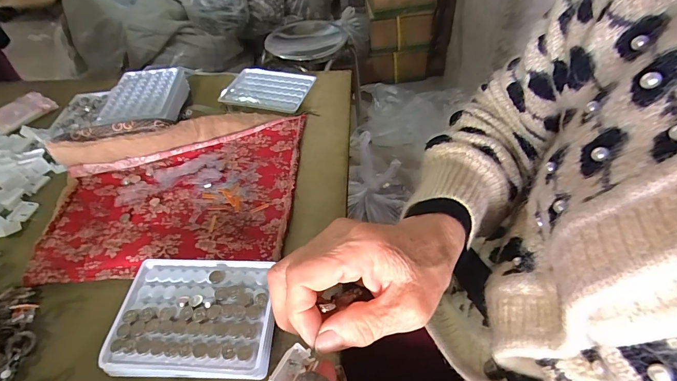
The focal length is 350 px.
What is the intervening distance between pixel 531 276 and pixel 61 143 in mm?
482

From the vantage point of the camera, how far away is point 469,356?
31.2cm

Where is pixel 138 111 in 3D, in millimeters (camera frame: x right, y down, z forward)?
(-272, -108, 474)

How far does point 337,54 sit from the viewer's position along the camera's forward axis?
118.7cm

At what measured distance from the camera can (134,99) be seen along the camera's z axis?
1.629 feet

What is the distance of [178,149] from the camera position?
0.442m

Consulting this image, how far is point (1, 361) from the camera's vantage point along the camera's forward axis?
285 millimetres

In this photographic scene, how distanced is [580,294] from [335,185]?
0.282 m

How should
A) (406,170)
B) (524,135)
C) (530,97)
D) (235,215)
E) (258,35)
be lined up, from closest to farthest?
(530,97)
(524,135)
(235,215)
(406,170)
(258,35)

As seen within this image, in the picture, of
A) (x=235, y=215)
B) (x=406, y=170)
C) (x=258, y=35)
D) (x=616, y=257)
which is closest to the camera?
(x=616, y=257)

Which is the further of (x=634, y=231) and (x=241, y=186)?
(x=241, y=186)

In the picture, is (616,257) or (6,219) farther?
(6,219)

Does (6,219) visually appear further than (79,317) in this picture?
Yes

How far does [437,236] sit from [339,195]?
0.183 m

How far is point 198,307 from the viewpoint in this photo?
292 mm

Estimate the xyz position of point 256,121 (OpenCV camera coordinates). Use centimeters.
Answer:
(-11.0, -9.2, 46.9)

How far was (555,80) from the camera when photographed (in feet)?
0.881

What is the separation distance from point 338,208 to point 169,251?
0.585ft

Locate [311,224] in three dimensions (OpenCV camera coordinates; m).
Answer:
(-0.029, 0.036, 0.375)

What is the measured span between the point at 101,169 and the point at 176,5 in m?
1.317

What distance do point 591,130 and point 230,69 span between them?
165.1 centimetres

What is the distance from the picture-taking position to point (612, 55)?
0.703 feet

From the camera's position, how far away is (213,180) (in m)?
0.414
